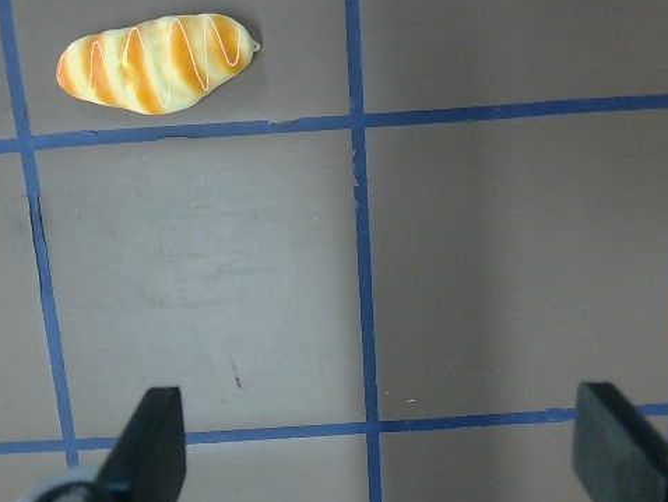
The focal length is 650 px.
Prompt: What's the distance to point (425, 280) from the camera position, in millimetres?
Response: Close to 492 millimetres.

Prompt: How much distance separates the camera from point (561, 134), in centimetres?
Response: The camera is 46.8 centimetres from point (561, 134).

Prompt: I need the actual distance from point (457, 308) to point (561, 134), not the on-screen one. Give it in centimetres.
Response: The distance is about 14.7 centimetres.

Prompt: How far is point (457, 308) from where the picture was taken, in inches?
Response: Somewhere near 19.6 inches.

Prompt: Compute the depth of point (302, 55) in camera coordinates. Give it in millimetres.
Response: I'd say 455 millimetres.

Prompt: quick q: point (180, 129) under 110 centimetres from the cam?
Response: yes

